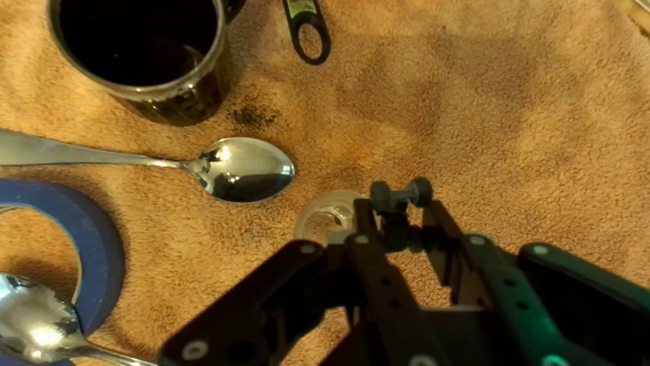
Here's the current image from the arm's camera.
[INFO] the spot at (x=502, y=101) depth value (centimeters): 29
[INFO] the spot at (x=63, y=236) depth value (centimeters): 23
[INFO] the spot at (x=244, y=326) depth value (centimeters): 9
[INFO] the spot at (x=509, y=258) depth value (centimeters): 12
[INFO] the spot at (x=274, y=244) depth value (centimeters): 25
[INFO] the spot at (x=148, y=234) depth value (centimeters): 24
